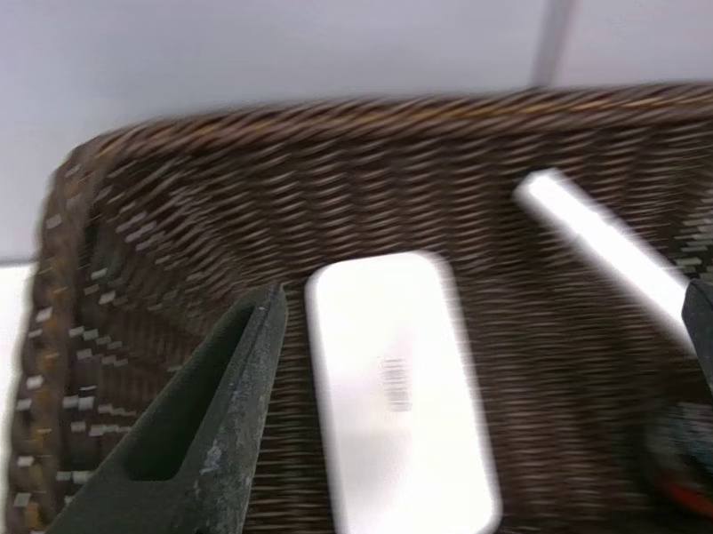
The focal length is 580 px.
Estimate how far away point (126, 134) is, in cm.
21.0
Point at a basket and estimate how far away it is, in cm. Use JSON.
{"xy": [205, 205], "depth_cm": 23.8}
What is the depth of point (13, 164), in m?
0.233
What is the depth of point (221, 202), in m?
0.238
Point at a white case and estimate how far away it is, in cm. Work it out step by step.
Pixel: (415, 498)
Edges: (320, 419), (478, 393)
Size in the image = √((478 - 320)² + (419 - 393)²) = 160 px
True size ≈ 7.2 cm
Depth = focal length · true size / size in the image = 580 · 7.2 / 160 = 26.1 cm
